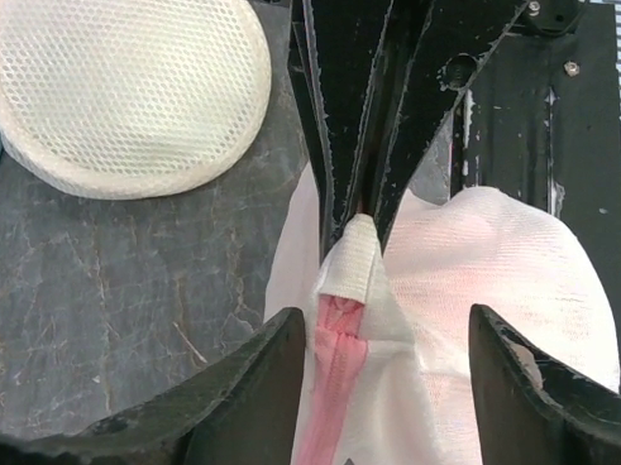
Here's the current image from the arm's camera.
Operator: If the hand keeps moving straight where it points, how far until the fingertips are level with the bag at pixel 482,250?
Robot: 2.2in.
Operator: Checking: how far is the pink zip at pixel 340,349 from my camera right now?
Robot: 5.9in.
